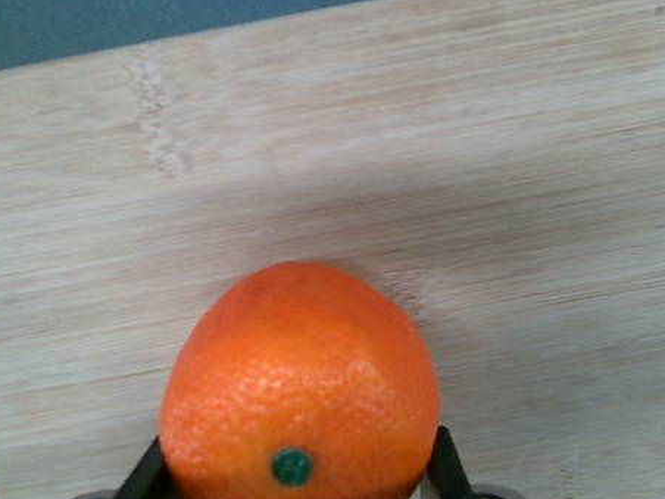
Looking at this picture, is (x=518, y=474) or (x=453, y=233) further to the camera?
(x=518, y=474)

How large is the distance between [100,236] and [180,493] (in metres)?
0.07

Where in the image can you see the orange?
[296,408]

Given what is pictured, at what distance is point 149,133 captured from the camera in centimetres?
15.4

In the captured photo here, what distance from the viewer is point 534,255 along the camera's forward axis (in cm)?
16.5

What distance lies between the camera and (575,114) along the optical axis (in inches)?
6.06

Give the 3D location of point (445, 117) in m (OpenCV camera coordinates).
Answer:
(0.030, -0.036, 0.154)

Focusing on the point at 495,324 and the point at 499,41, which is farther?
the point at 495,324

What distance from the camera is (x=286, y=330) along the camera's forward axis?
0.12 m

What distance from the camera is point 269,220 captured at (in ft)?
0.53

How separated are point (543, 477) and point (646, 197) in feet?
0.32

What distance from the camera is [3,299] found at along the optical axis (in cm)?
16.8

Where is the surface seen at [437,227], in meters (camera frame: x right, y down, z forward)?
(0.030, -0.006, 0.162)

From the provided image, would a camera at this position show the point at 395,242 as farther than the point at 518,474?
No

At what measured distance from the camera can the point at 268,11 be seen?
0.16m

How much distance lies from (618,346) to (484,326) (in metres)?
0.04

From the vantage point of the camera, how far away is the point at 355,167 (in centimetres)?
15.7

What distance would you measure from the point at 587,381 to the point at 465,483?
0.07 meters
